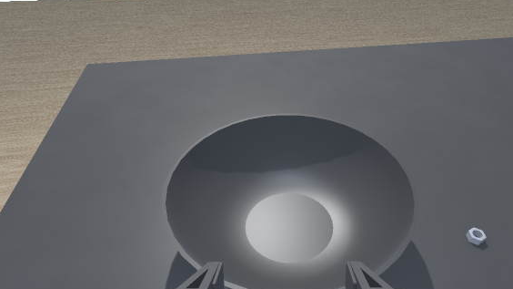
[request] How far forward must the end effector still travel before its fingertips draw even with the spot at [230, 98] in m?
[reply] 0.359
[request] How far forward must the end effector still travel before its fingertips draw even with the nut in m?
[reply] 0.143
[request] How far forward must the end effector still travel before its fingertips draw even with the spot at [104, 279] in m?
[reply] 0.105
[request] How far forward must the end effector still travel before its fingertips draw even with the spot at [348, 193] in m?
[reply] 0.173
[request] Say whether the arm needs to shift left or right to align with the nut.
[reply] right
